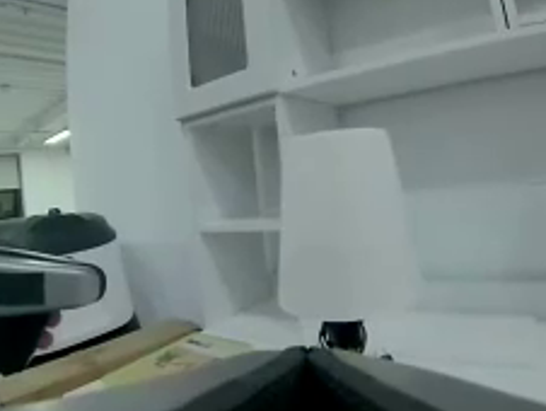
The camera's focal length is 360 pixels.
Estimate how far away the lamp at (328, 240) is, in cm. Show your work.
True span ~ 12.5 cm
Endpoints: (281, 240), (409, 240)
Apparent span = 409 - 281 = 128 px
Distance from the camera = focal length * true span / apparent span = 360 * 12.5 / 128 = 35.2 cm
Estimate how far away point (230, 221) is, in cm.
83.5
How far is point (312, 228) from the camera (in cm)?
34.2
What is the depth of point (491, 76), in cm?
67.8
